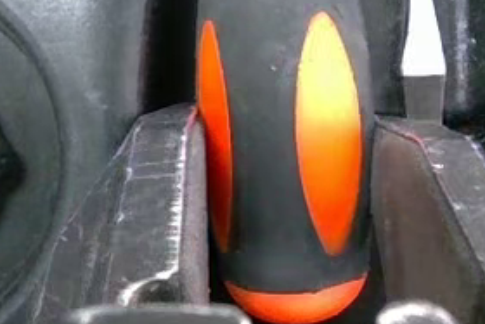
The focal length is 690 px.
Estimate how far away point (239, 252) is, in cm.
9.4
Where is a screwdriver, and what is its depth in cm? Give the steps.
Position in the image: (272, 47)
Edge pixels: (197, 15), (360, 6)
Size in pixels = √((360 - 197)² + (15 - 6)²) = 163 px
Physical size ≈ 2.3 cm
Distance = focal length × physical size / size in pixels = 690 × 2.3 / 163 = 9.7 cm
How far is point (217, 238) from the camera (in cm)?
9.7
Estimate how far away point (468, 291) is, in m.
0.06
